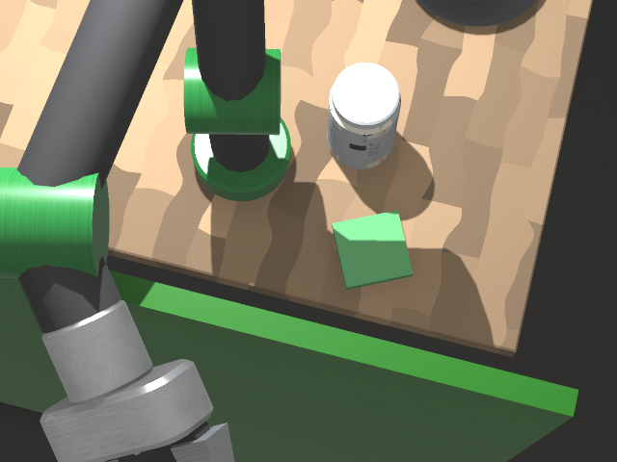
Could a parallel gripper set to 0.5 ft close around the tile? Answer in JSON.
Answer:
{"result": true}
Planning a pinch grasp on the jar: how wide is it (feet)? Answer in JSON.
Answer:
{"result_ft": 0.2}
